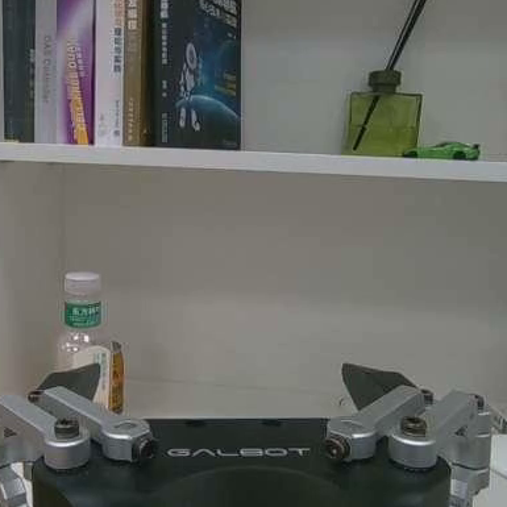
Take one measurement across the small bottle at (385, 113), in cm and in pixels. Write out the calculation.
Physical size ≈ 8.8 cm
Opposite edges: (349, 110), (419, 116)
Size in the image = √((419 − 349)² + (116 − 110)²) = 70 px
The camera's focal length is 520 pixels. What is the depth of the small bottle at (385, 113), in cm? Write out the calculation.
Distance = focal length × physical size ÷ size in the image = 520 × 8.8 ÷ 70 = 65.4 cm
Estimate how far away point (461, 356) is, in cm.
74.5
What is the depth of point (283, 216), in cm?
74.3
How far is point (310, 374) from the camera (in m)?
0.77
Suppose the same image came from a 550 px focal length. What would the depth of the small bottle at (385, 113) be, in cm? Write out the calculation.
Distance = focal length × physical size ÷ size in the image = 550 × 8.8 ÷ 70 = 69.1 cm
